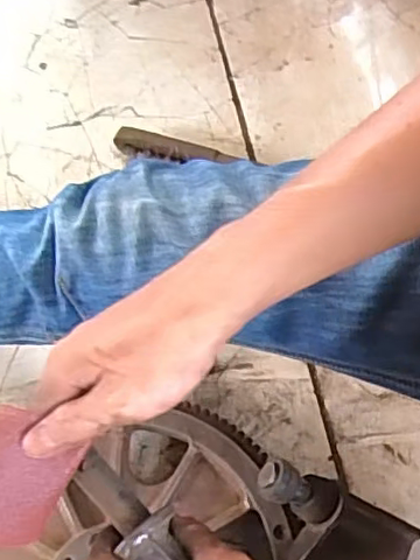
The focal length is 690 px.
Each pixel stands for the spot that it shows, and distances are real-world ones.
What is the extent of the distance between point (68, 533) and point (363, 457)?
26.2cm

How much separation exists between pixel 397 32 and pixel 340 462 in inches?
20.15

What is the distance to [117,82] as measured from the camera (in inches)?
32.24

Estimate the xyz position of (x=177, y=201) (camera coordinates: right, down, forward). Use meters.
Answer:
(-0.021, -0.053, 0.481)

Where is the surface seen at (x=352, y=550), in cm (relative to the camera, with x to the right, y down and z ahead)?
(11.4, 21.6, 52.9)

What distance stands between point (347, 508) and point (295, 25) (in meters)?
0.572

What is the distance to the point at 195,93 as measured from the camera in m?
0.803

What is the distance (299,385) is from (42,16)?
54.5cm

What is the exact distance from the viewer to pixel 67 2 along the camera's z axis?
0.877 m

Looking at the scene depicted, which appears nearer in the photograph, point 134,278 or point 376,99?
point 134,278

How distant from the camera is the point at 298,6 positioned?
846mm

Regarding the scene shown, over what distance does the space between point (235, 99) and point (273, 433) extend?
387 millimetres

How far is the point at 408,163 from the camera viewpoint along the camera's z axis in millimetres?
312

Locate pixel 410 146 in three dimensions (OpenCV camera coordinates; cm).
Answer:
(9.1, -6.1, 31.1)

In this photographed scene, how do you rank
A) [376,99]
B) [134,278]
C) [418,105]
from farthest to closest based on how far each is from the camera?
[376,99] > [134,278] > [418,105]

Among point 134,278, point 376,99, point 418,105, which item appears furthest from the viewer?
point 376,99

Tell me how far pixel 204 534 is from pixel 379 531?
0.232 metres

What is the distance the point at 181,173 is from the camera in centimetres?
49.7

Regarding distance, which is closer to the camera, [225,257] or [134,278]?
[225,257]

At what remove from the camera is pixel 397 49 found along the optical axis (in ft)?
2.634

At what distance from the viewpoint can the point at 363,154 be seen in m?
0.316

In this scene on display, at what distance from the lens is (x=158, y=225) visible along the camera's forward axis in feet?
1.566
